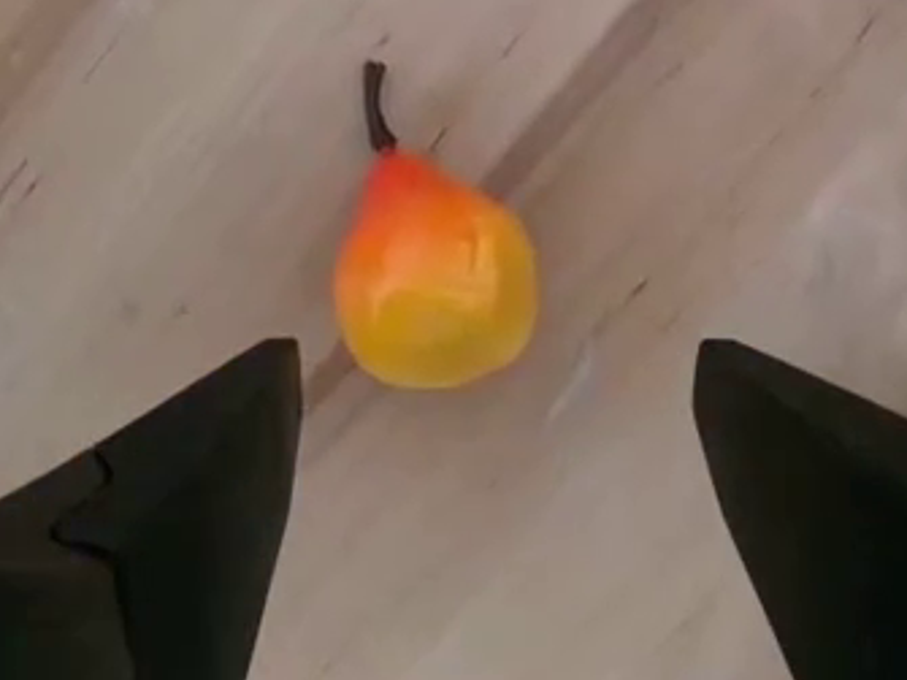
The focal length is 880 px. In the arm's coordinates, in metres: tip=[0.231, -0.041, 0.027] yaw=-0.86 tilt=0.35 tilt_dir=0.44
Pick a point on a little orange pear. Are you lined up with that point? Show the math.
Little orange pear: at (431, 274)
Going straight down, the gripper lands at: (485, 366)
Error right in the image ≈ -0.008 m
Error up in the image ≈ 0.014 m
Image right, in the arm's axes = (cos(yaw), sin(yaw)) = (cos(-0.86), sin(-0.86)) = (0.652, -0.758)
Image up, in the arm's axes = (-sin(yaw), cos(yaw)) = (0.758, 0.652)
Move = error right · image right + error up · image up = -0.008 · (0.652, -0.758) + 0.014 · (0.758, 0.652) = (0.005, 0.015) m
Target = tip + move = (0.231, -0.041) + (0.005, 0.015) = (0.236, -0.026) m
Distance to move = √(0.005² + 0.015²) = 0.016 m
Lined up (within 0.02 m)? 0.016 < 0.02, so yes
